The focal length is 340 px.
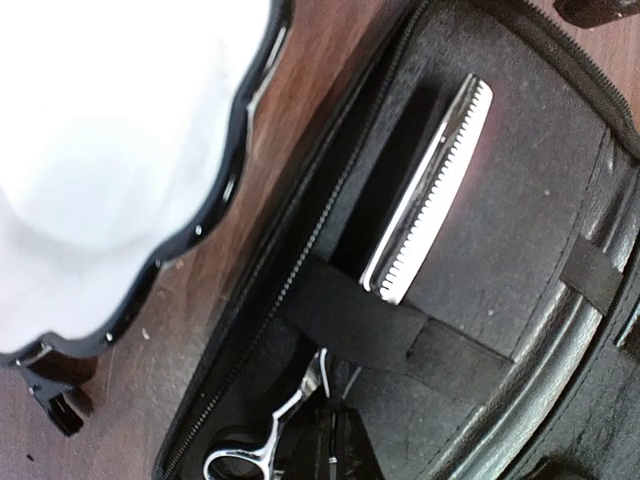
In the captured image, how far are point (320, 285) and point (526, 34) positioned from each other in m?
0.109

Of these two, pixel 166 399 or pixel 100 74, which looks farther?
pixel 166 399

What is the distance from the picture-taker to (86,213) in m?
0.082

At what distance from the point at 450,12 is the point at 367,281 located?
0.090m

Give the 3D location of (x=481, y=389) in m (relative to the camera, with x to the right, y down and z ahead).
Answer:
(0.049, 0.045, 0.095)

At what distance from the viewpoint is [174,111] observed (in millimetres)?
82

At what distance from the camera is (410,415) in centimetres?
9.5

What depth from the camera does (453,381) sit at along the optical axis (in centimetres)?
9.4

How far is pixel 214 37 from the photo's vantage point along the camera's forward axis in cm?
7.9

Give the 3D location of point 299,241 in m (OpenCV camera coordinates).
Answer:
(-0.008, -0.002, 0.088)

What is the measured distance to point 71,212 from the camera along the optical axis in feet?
0.269

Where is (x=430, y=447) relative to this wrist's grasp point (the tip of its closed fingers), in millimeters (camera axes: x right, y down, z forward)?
(33, 14, 4)

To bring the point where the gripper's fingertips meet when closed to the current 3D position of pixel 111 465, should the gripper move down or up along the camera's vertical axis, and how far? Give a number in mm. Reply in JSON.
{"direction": "down", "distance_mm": 39}

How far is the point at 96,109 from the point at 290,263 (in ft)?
0.250

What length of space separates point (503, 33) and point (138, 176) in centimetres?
12.4

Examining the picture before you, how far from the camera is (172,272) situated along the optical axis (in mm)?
95

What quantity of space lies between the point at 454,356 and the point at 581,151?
0.082 m

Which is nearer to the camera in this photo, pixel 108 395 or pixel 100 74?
pixel 100 74

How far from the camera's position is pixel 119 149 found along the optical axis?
0.081 metres

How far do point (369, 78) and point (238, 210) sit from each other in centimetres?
5.3

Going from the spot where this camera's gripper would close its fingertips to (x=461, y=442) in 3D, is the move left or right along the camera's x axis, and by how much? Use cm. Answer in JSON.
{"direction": "right", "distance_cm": 4.5}

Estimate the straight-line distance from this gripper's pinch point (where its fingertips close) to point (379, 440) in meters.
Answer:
0.018

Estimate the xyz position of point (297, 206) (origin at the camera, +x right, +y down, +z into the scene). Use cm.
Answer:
(-0.8, -1.1, 8.7)

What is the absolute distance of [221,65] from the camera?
0.262 feet
